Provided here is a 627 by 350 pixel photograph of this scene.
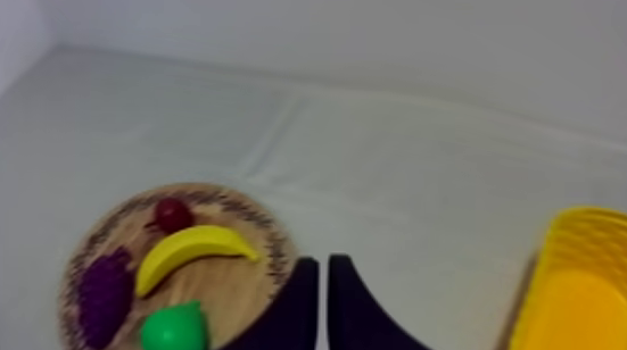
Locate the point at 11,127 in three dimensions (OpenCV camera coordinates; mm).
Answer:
(-568, -86, 688)

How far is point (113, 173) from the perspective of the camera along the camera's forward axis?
58.4 centimetres

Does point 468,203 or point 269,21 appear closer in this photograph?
point 468,203

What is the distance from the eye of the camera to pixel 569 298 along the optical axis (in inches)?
15.93

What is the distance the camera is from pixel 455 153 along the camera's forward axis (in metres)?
0.554

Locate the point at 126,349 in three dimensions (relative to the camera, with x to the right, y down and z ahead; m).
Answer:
(-0.202, 0.187, 0.419)

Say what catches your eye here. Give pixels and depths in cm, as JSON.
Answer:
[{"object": "pear", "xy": [175, 333], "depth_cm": 38.3}, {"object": "basket", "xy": [583, 327], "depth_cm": 38.1}]

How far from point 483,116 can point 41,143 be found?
2.314ft

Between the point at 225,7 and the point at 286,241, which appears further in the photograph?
the point at 225,7

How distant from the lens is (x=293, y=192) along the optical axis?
536mm

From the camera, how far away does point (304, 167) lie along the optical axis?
55.8 cm

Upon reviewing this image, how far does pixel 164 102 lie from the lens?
66.8cm

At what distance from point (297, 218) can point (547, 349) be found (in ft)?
1.029

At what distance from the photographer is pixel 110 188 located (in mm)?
567

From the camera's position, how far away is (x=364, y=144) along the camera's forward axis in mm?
574

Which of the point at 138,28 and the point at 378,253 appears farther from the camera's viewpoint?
the point at 138,28

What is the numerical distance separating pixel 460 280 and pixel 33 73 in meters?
0.893

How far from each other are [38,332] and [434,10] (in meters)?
0.641
